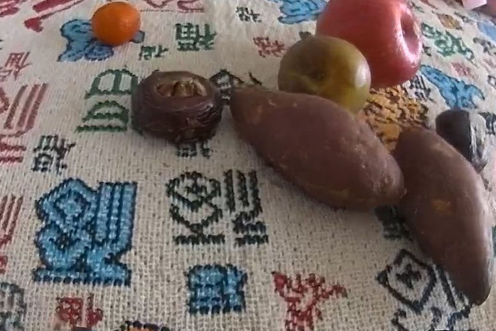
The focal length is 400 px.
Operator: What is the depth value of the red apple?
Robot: The red apple sits 19.4 centimetres from the camera.
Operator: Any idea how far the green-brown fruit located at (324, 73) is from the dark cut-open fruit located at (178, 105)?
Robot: The direct distance between the green-brown fruit located at (324, 73) and the dark cut-open fruit located at (178, 105) works out to 7.0 centimetres.
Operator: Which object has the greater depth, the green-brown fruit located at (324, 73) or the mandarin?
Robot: Of the green-brown fruit located at (324, 73) and the mandarin, the more distant from the viewpoint is the mandarin.
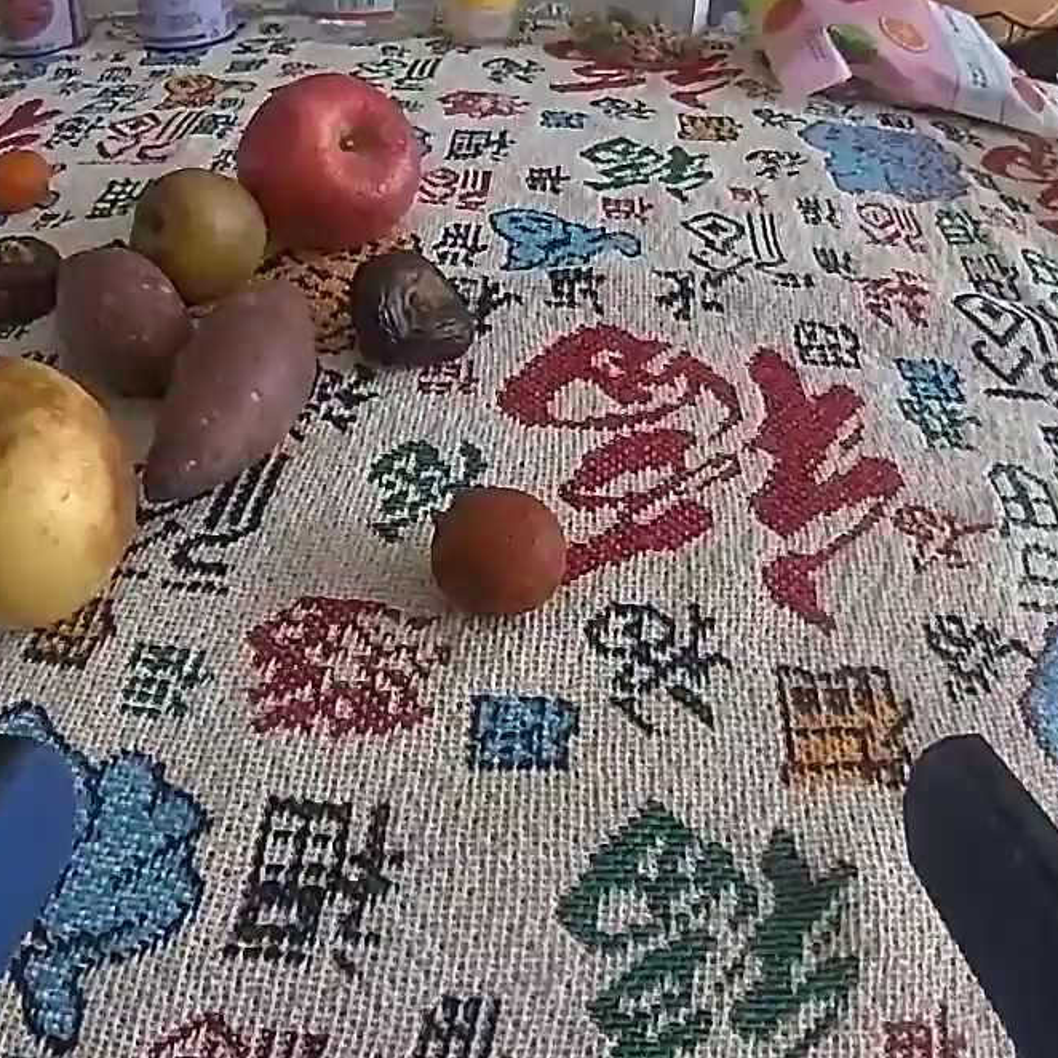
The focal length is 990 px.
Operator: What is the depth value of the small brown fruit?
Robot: The small brown fruit sits 22.3 centimetres from the camera.
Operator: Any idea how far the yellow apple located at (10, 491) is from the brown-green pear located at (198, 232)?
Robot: The direct distance between the yellow apple located at (10, 491) and the brown-green pear works out to 14.0 centimetres.
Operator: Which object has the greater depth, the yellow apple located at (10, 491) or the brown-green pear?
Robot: Of the yellow apple located at (10, 491) and the brown-green pear, the more distant from the viewpoint is the brown-green pear.
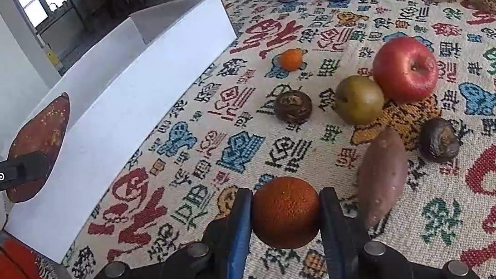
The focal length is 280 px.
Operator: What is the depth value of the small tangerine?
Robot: The small tangerine sits 36.0 centimetres from the camera.
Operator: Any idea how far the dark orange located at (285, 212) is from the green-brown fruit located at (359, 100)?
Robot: The direct distance between the dark orange and the green-brown fruit works out to 16.6 centimetres.
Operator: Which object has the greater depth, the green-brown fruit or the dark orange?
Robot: Of the green-brown fruit and the dark orange, the more distant from the viewpoint is the green-brown fruit.
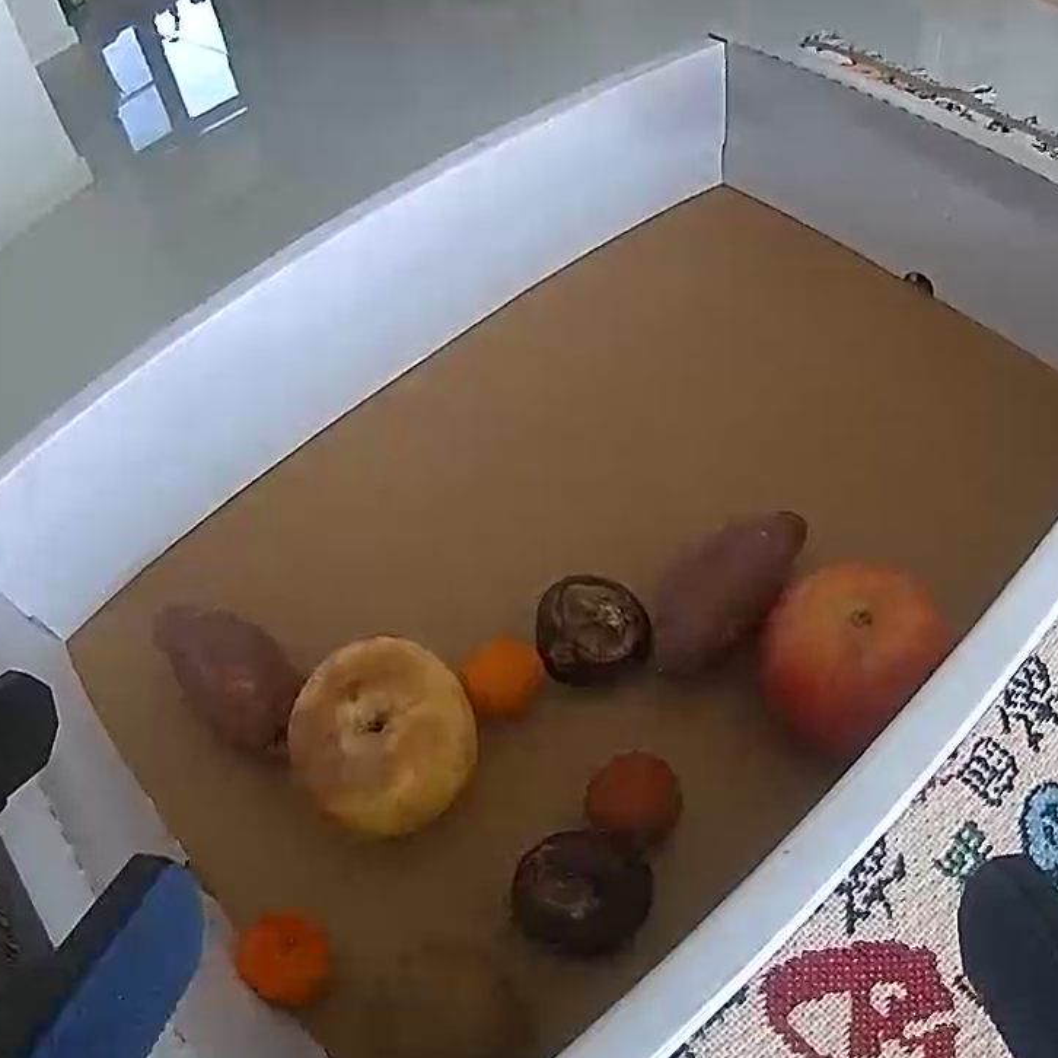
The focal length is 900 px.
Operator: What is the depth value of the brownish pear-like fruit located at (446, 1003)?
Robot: The brownish pear-like fruit located at (446, 1003) sits 24.5 centimetres from the camera.
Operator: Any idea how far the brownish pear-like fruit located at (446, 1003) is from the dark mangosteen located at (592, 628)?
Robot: The direct distance between the brownish pear-like fruit located at (446, 1003) and the dark mangosteen works out to 13.8 centimetres.
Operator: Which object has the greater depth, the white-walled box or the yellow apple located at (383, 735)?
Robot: Of the white-walled box and the yellow apple located at (383, 735), the more distant from the viewpoint is the white-walled box.
